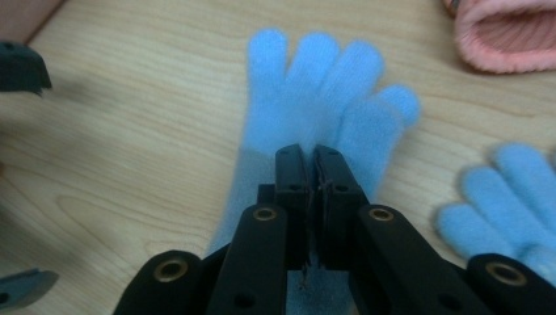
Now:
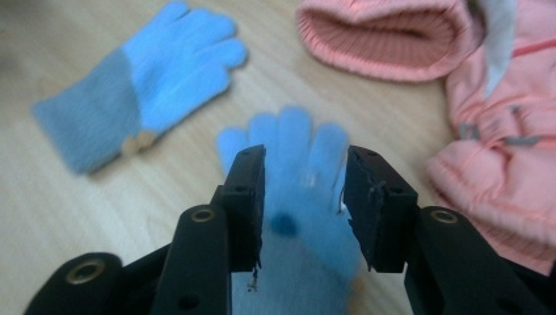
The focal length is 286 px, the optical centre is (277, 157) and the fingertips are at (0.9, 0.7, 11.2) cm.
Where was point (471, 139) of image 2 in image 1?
out of view
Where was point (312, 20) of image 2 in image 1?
[479, 27]
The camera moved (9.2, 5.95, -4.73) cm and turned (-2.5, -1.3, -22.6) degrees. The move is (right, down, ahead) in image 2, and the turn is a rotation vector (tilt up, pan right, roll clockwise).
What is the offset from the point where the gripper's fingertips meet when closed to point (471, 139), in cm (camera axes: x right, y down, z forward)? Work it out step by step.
Match in image 1: out of view, so can't triangulate
Estimated depth ≈ 14.1 cm
Right of the camera = (x − centre x) × depth / focal length = (471 − 277) × 14.1 / 286 = 9.6 cm
Down from the camera = (y − centre y) × depth / focal length = (139 − 157) × 14.1 / 286 = -0.9 cm
From the fingertips = (right, down, depth) − fingertips = (9.6, -0.9, 14.1) − (0.9, 0.7, 11.2) = (8.7, -1.6, 2.9) cm
Between the fingers? no
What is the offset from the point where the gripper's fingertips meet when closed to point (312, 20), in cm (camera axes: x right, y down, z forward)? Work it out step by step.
Match in image 1: (479, 27)
Lens distortion: small
With the camera's turn undone = (479, 27) rotated by (2.5, 1.3, 22.6) degrees = (530, 102)
Parallax in x = 530 − 312 = 218 px
Pixels from centre = 530 − 277 = 253 px
Depth = (focal length × move right − pixels from centre × move ahead) / parallax = (286 × 9.2 − 253 × (-4.73)) / 218 = (2631.2 − (-1196.69)) / 218 = 3827.89 / 218 = 17.6 cm
Right of the camera = (x − centre x) × depth / focal length = (312 − 277) × 17.6 / 286 = 2.2 cm
Down from the camera = (y − centre y) × depth / focal length = (20 − 157) × 17.6 / 286 = -8.4 cm
From the fingertips = (right, down, depth) − fingertips = (2.2, -8.4, 17.6) − (0.9, 0.7, 11.2) = (1.3, -9.1, 6.4) cm
Between the fingers? no
